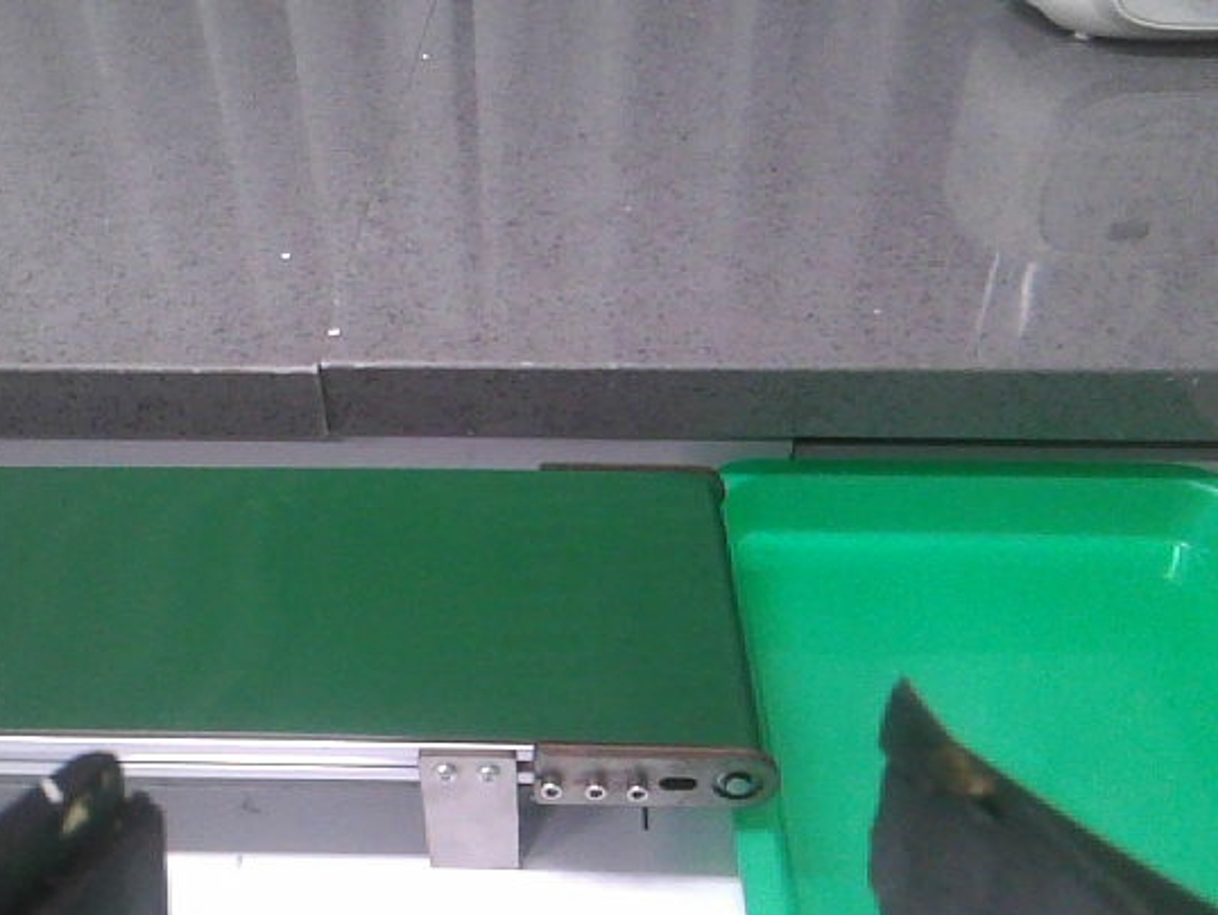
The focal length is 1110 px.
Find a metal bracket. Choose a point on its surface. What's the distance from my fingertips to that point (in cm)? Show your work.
Where the fingertips would meet: at (514, 823), depth ~ 11.7 cm
Metal bracket: at (472, 787), depth ~ 38.5 cm
Ahead = object depth - fingertip depth = 38.5 - 11.7 = 26.8 cm
Right of the fingertips ~ -0.8 cm
Down from the fingertips ~ 6.1 cm
Total distance = sqrt(ahead**2 + right**2 + down**2) = sqrt(26.8**2 + (-0.8)**2 + 6.1**2) = 27.5 cm
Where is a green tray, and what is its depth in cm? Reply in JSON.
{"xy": [1044, 599], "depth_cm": 51.6}
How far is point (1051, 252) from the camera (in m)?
0.576
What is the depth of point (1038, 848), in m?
0.087
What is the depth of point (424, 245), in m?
0.606
